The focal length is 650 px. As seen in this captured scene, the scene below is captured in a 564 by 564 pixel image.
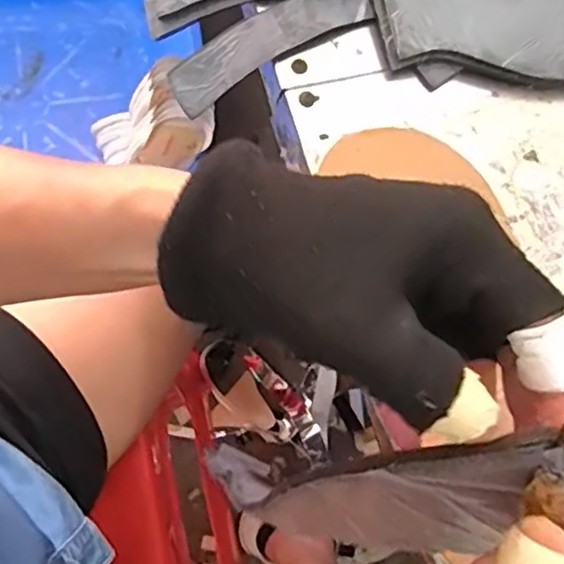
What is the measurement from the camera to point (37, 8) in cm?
110.2

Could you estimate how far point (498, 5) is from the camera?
39.8 cm

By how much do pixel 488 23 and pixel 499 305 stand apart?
0.897 ft

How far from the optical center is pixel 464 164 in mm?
394

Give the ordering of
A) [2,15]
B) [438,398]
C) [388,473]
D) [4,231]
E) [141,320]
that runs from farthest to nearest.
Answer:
[2,15] > [141,320] > [4,231] > [388,473] > [438,398]

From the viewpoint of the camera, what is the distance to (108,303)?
1.685 ft

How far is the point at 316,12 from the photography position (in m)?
0.396

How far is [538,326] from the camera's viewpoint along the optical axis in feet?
0.618

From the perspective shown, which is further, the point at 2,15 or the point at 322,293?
the point at 2,15

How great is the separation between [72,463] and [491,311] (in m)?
0.389

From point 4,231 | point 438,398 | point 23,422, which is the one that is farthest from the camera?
point 23,422

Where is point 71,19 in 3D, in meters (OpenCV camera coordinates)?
(-0.363, -0.452, 1.091)

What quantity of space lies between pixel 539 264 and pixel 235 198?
255mm

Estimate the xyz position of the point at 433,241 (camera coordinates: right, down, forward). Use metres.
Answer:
(0.043, -0.012, 0.185)

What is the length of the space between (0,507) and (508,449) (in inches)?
10.31

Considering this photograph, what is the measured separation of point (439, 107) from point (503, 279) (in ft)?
0.798

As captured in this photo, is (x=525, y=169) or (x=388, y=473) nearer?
(x=388, y=473)

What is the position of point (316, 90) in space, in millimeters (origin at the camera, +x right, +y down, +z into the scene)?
(22, -118, 395)

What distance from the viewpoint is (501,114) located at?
40.3 cm

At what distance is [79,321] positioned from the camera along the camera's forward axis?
0.497 metres

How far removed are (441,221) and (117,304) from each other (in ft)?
1.225

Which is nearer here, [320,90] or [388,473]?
[388,473]

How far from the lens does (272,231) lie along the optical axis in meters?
0.185
